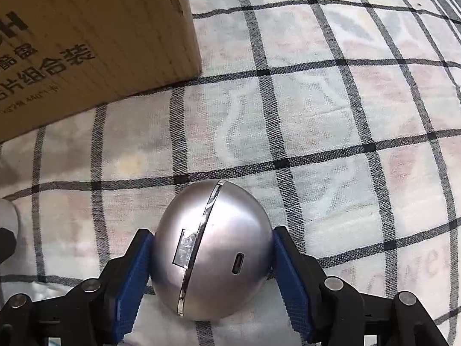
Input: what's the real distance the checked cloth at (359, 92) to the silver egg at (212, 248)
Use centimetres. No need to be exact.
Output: approx 13 cm
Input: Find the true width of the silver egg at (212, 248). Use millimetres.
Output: That'd be about 50 mm.
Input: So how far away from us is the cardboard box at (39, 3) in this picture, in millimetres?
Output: 69 mm.
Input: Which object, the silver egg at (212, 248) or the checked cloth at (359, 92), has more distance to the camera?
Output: That would be the checked cloth.
